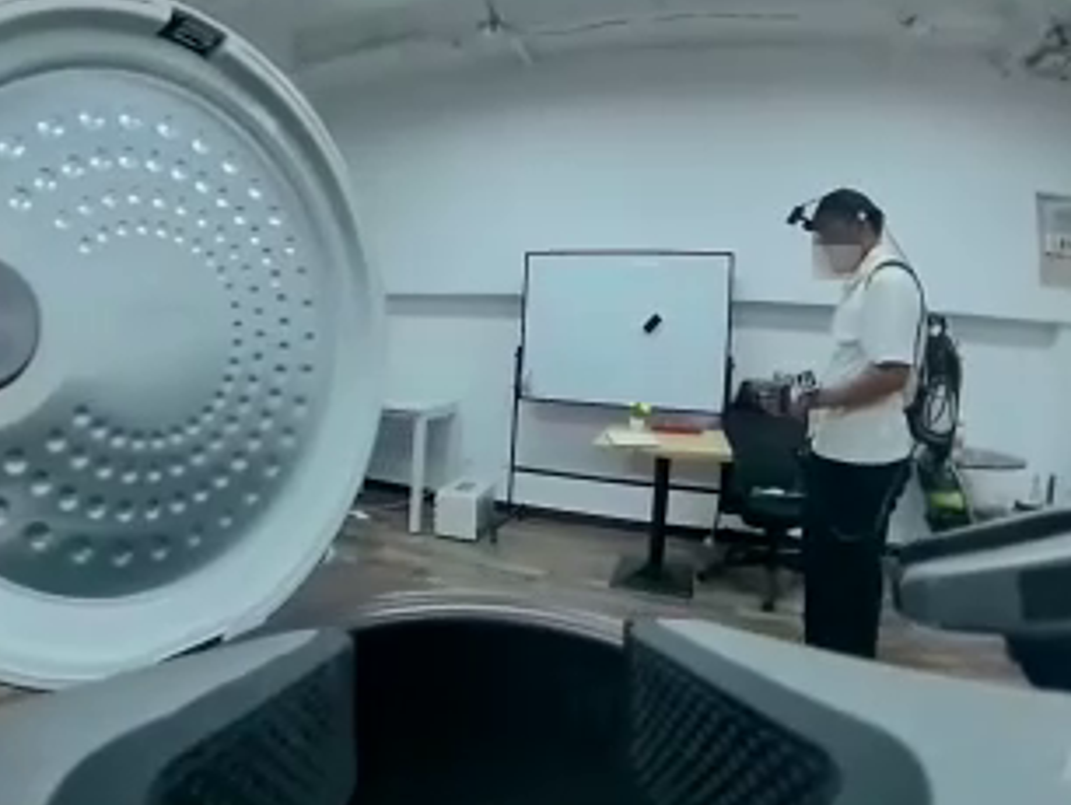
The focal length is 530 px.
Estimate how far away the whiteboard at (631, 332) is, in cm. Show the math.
Real span ≈ 116.4 cm
Endpoints: (523, 332), (729, 332)
Span in the image = 729 - 523 = 206 px
Distance from the camera = focal length · real span / span in the image = 530 · 116.4 / 206 = 299.5 cm
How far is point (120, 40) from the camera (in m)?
0.156
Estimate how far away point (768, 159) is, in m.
2.719
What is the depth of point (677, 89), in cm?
287.0
